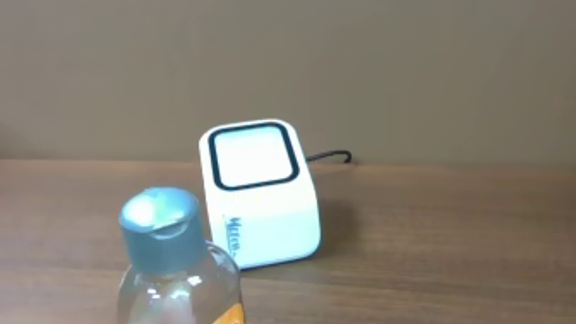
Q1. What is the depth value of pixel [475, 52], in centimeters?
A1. 55.7

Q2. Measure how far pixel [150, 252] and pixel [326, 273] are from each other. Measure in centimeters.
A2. 25.0

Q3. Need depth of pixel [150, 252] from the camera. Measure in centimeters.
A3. 22.0

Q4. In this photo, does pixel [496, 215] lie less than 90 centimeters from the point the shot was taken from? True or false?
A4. True

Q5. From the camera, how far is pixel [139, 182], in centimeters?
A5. 65.0

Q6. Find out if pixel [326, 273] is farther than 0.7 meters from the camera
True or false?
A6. False

